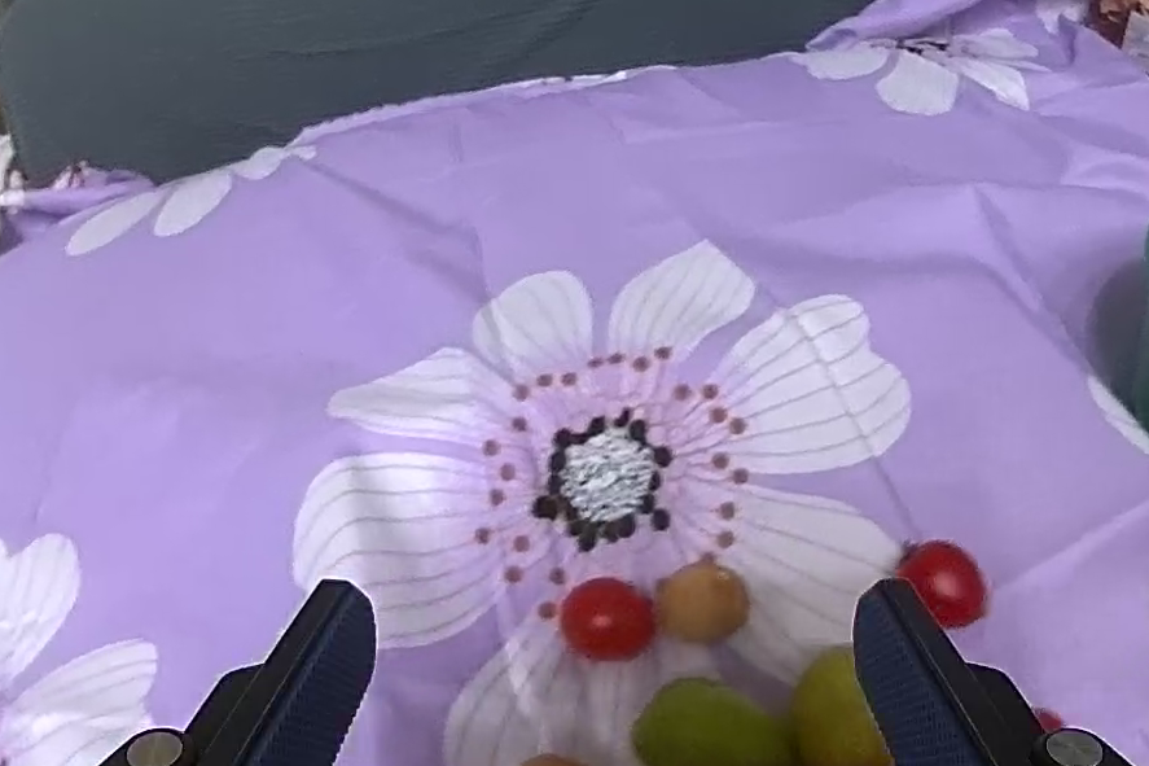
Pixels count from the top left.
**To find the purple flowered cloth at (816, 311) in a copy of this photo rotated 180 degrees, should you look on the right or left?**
left

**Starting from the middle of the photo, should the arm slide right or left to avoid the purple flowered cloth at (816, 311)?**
left

